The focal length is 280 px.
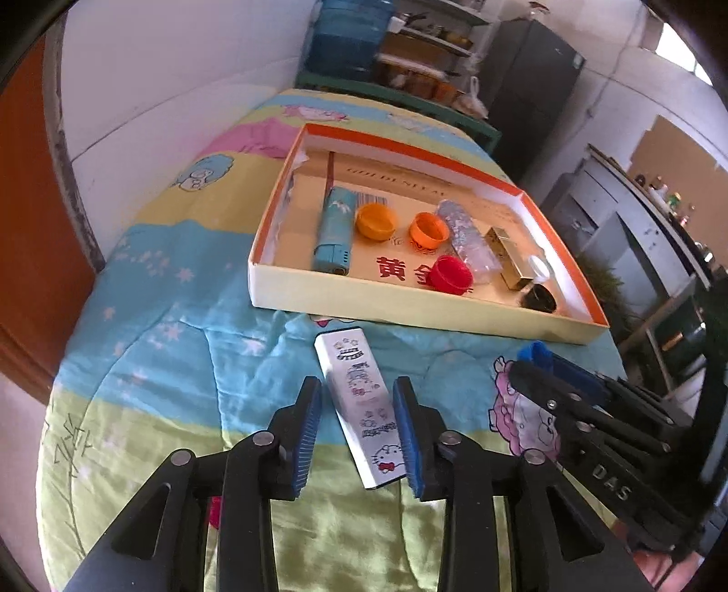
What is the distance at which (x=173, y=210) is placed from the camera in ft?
0.55

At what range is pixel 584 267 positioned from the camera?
1.03m

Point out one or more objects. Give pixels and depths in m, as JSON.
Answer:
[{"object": "blue cap", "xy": [534, 353], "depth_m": 0.151}, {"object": "white cartoon-print box", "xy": [352, 364], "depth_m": 0.133}, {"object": "tray", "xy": [409, 312], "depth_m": 0.152}]

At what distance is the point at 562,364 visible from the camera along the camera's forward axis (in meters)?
0.15

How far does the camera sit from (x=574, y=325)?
17.6 cm

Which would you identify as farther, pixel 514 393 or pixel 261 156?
pixel 261 156

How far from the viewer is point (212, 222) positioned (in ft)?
0.56

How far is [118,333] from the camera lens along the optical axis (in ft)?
0.36

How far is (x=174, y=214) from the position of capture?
6.55 inches

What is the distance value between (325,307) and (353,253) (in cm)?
5.6

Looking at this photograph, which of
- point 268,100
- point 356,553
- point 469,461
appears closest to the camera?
point 469,461

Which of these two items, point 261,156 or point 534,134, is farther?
point 534,134

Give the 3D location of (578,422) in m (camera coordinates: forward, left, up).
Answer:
(0.090, -0.098, -0.049)

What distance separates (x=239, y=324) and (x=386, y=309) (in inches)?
3.07

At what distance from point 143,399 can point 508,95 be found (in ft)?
7.46

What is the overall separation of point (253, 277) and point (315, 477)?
94 mm

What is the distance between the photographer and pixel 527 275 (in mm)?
206

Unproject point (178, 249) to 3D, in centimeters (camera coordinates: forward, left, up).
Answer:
(15.0, 11.5, 4.0)
